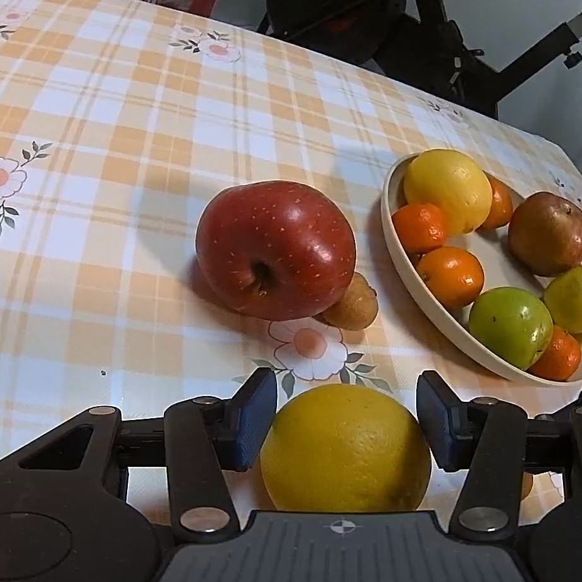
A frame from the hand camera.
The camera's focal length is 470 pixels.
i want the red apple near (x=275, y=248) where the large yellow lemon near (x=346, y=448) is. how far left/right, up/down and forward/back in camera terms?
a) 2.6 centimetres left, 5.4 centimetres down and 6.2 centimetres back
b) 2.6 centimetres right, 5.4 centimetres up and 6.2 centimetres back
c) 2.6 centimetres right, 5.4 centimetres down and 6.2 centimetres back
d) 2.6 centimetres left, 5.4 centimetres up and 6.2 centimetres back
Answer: c
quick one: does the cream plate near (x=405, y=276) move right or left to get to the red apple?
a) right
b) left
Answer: b
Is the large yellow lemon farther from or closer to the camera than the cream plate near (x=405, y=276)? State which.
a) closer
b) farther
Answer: a
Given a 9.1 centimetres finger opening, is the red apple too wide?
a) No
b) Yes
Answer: a
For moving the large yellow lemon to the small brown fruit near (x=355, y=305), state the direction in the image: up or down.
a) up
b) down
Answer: a
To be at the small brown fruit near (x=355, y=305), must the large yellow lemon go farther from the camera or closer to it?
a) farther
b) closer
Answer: a
